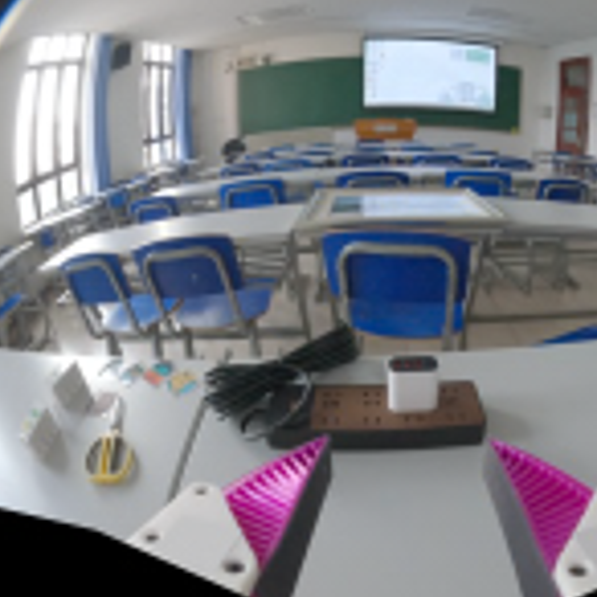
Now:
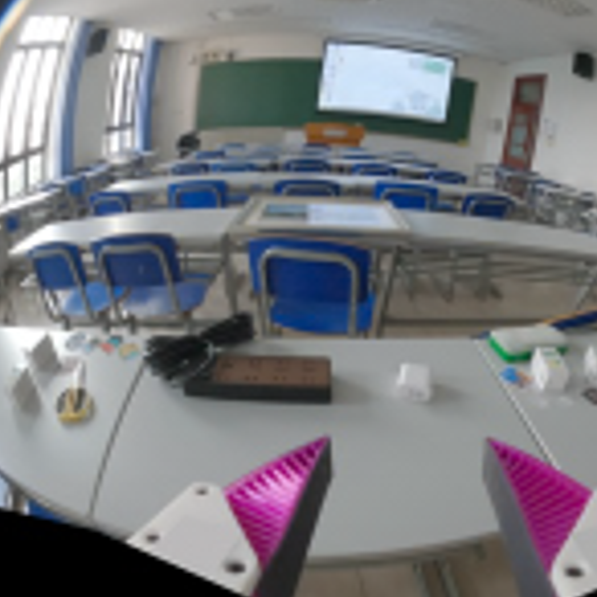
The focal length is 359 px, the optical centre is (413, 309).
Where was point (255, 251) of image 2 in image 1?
[331, 248]
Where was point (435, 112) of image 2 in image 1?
[484, 102]
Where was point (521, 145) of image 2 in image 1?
[573, 129]
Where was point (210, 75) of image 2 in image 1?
[248, 81]
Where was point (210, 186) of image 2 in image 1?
[266, 185]
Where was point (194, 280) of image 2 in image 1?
[257, 285]
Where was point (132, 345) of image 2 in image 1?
[187, 374]
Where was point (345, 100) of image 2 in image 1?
[391, 95]
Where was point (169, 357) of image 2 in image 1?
[242, 396]
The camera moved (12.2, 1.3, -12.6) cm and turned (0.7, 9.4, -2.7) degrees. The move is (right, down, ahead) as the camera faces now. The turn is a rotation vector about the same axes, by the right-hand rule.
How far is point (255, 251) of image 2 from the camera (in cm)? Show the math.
In image 1: (331, 248)
Lens distortion: too large to triangulate
Depth by eye ≈ 97.9 cm
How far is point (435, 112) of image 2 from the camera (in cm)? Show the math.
In image 1: (484, 102)
Lens distortion: too large to triangulate
Depth by eye ≈ 653.8 cm
